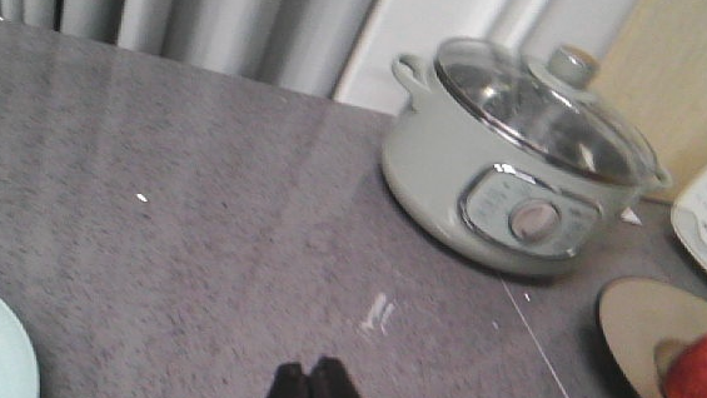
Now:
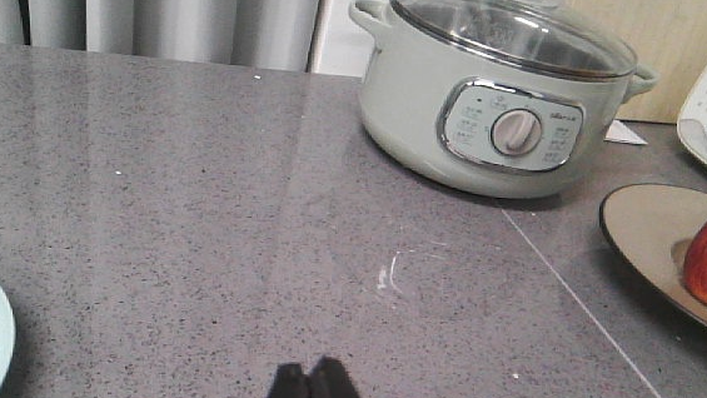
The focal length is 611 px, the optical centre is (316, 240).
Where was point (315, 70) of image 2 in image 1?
[342, 98]
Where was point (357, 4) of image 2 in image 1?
[401, 58]
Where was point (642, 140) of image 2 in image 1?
[638, 220]
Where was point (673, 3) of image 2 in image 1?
[694, 93]
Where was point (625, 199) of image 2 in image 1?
[622, 295]
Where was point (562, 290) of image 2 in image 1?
[550, 379]
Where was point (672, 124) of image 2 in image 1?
[667, 205]
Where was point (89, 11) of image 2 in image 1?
[126, 7]
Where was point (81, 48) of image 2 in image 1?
[112, 40]
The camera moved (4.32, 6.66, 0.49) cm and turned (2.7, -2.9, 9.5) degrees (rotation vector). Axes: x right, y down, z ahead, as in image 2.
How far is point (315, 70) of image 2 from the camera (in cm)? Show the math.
Same point in image 1: (342, 98)
Lens distortion: small
With the camera's turn undone = (342, 98) rotated by (-2.7, 2.9, -9.5) degrees = (351, 123)
Disparity in y = 123 - 70 = 53 px
Pixels from centre = 123 - 240 = -117 px
Depth = (focal length · move down - pixels from centre · move ahead) / disparity = (611 · 6.66 - (-117) · 0.49) / 53 = (4069.26 - (-57.33)) / 53 = 4126.59 / 53 = 77.9 cm
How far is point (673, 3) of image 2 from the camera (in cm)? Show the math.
Same point in image 1: (694, 93)
Lens distortion: small
With the camera's turn undone = (694, 93) rotated by (-2.7, 2.9, -9.5) degrees = (705, 55)
Disparity in y = 55 - 3 = 52 px
Pixels from centre = 55 - 240 = -185 px
Depth = (focal length · move down - pixels from centre · move ahead) / disparity = (611 · 6.66 - (-185) · 0.49) / 52 = (4069.26 - (-90.65)) / 52 = 4159.91 / 52 = 80.0 cm
